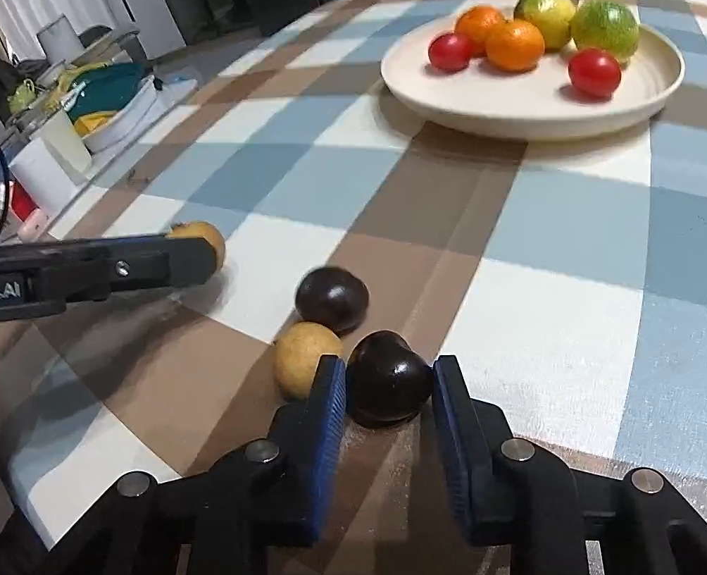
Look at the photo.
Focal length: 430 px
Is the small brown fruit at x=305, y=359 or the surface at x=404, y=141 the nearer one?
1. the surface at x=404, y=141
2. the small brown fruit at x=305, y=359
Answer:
2.
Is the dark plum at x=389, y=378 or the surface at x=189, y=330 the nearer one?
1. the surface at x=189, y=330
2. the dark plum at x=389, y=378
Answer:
2.
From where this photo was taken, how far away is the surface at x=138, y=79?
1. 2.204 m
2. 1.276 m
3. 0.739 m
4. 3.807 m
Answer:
3.
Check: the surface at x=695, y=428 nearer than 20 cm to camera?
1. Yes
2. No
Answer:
1.
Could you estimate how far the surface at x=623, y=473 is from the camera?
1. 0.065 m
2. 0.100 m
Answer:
2.
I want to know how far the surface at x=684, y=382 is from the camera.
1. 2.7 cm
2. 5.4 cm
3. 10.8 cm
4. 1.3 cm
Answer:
3.
